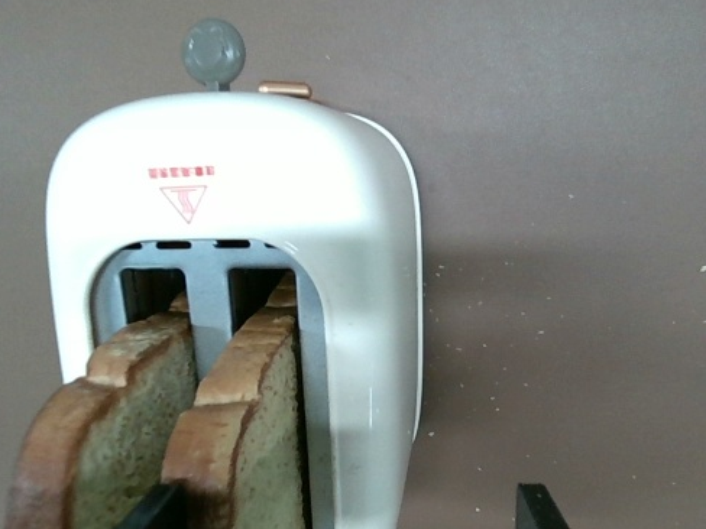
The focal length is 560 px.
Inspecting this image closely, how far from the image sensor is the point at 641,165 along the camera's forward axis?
319 millimetres

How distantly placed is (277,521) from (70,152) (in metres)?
0.147

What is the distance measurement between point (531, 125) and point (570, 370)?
15.5 cm

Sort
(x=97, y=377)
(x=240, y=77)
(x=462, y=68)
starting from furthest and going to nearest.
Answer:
(x=240, y=77), (x=462, y=68), (x=97, y=377)

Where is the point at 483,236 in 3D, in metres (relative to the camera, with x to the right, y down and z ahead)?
(0.081, -0.017, 0.341)

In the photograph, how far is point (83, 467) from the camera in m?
0.154

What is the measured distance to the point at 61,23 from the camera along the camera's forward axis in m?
0.362

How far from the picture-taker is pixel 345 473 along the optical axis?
205 mm

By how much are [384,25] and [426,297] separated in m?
0.164

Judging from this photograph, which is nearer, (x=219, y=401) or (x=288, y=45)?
(x=219, y=401)

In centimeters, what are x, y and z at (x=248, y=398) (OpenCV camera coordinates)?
(-3.1, 4.0, 16.8)

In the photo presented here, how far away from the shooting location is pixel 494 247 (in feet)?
1.119

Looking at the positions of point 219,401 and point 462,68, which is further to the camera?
point 462,68

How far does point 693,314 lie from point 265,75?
0.299 meters

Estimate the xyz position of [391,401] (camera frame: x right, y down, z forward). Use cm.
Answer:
(1.5, 5.1, 20.9)

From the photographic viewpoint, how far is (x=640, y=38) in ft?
1.009

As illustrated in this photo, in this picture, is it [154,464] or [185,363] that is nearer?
[154,464]

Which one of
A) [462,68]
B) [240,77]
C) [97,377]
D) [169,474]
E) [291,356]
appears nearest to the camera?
[169,474]

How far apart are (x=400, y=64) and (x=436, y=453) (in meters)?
0.250

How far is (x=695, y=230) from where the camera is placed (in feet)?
1.048

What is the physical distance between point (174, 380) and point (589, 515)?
30.2cm

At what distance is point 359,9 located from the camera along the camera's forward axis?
1.084 ft

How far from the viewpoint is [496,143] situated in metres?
0.330
